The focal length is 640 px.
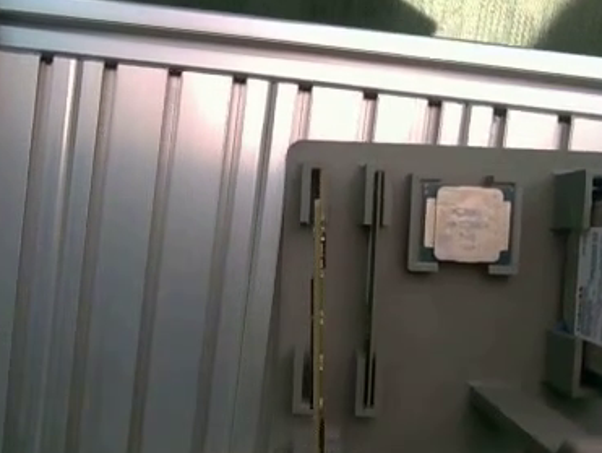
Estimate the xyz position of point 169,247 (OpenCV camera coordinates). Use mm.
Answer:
(-81, 13, 389)

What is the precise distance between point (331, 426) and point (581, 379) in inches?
5.68

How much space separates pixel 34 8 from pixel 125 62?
2.49 inches

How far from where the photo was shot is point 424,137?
39.5 centimetres

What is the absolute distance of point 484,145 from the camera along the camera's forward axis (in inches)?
15.59

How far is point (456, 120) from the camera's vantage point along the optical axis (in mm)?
396

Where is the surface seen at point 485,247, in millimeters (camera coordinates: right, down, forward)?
(107, 13, 375)

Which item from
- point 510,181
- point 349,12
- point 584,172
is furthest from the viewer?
point 349,12

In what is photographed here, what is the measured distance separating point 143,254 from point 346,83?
0.530 ft

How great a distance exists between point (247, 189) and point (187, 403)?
0.14 m

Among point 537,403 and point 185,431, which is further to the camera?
point 185,431

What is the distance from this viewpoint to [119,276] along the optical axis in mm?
388

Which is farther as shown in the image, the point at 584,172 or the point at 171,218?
the point at 171,218

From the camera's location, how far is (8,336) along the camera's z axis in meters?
0.39

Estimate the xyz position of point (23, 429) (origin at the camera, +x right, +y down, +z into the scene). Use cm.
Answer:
(-17.4, 12.7, 38.5)

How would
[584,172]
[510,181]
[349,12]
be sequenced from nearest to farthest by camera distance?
1. [584,172]
2. [510,181]
3. [349,12]

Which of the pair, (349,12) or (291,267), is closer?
(291,267)

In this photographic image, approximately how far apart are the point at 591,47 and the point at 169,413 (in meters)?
1.15

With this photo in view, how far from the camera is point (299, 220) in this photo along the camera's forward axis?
0.37 meters

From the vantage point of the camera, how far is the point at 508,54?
39.8cm

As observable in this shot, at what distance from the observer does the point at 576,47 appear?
48.65 inches

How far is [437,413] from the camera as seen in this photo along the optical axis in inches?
15.19
